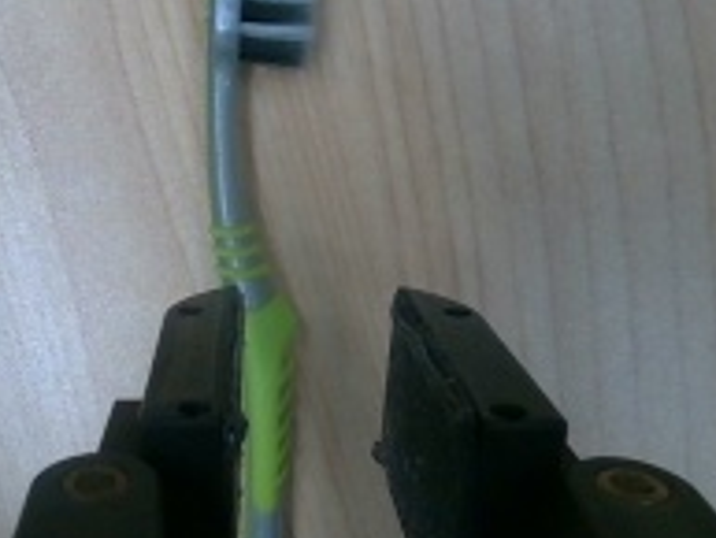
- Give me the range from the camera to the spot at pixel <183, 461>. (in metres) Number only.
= 0.073
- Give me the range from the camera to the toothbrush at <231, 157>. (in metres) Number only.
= 0.135
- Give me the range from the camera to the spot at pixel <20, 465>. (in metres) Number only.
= 0.143
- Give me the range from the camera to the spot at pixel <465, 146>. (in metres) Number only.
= 0.147
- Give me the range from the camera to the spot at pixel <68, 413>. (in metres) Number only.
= 0.143
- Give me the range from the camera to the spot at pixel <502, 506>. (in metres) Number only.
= 0.077
